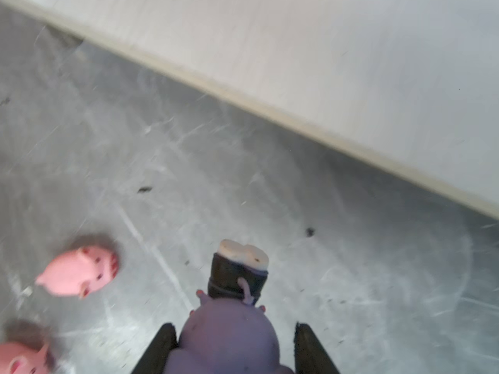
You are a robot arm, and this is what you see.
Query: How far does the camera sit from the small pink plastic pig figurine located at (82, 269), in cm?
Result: 18.5 cm from the camera.
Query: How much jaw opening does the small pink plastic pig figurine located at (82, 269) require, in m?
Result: It's about 0.032 m across.
